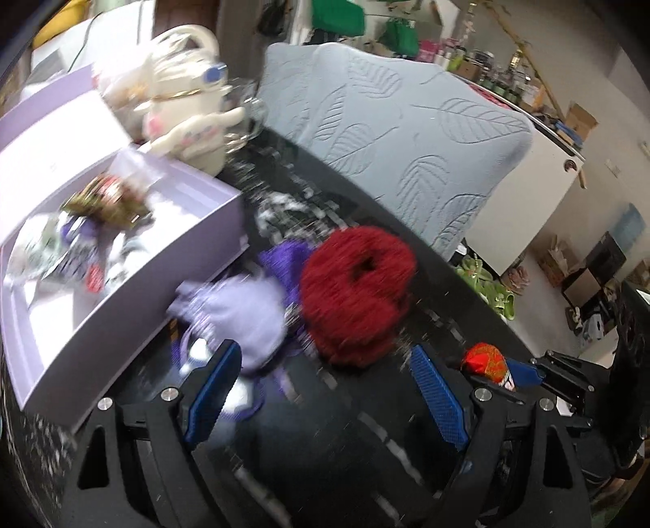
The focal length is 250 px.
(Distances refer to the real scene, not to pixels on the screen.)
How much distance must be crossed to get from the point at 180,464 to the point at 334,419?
115 mm

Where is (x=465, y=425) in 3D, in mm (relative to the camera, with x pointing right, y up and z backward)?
(44, -47, -58)

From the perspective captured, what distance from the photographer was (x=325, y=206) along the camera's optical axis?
274 millimetres

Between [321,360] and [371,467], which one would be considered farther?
[321,360]

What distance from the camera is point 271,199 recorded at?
0.265 m

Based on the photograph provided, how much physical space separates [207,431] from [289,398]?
0.081 m

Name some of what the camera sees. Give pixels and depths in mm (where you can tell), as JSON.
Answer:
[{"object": "open lavender box", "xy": [122, 292], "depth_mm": 108}, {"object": "large pale blue leaf-embossed pillow", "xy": [390, 138], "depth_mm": 371}, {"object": "lilac pouch", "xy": [239, 312], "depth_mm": 139}, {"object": "dark red fluffy ring", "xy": [358, 292]}, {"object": "cream plush dog", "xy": [182, 126], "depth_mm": 177}]

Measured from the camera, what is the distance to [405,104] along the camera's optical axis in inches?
13.56

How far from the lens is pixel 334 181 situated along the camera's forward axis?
0.315 m

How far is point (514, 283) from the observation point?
1.326 meters

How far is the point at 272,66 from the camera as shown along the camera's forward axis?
0.654 m

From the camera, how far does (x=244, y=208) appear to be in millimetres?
248

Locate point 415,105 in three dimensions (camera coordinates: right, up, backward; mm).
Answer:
(158, 291, -336)

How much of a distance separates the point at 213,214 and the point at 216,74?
0.521 ft

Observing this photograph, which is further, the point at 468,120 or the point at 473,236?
the point at 473,236

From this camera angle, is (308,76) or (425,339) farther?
(308,76)

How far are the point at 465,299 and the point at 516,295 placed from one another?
5.280 ft

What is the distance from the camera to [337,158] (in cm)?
43.1
